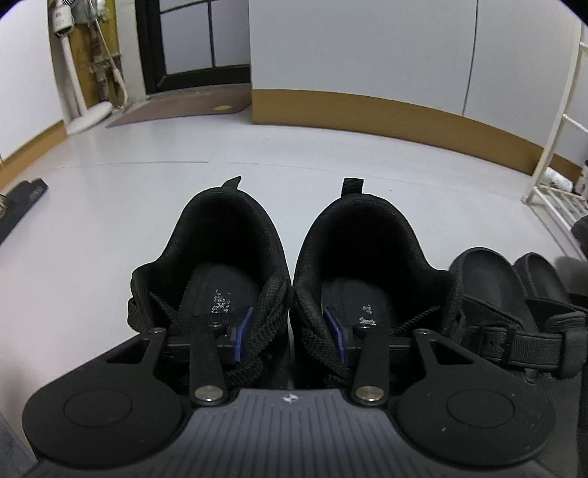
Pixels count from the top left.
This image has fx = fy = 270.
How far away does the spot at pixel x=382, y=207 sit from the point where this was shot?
6.9 inches
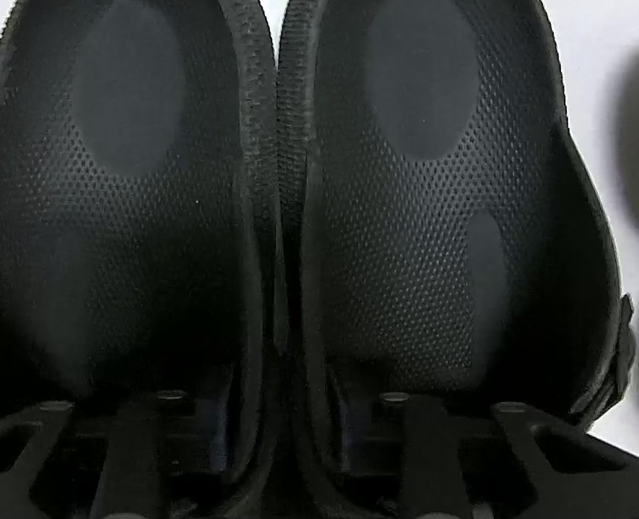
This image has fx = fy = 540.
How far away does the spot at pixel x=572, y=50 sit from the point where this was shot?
11.1 inches
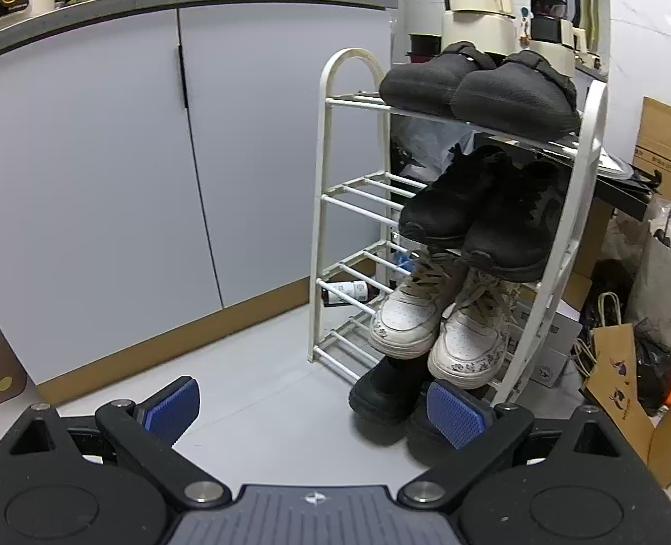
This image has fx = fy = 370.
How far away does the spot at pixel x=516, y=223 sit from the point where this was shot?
16.1 inches
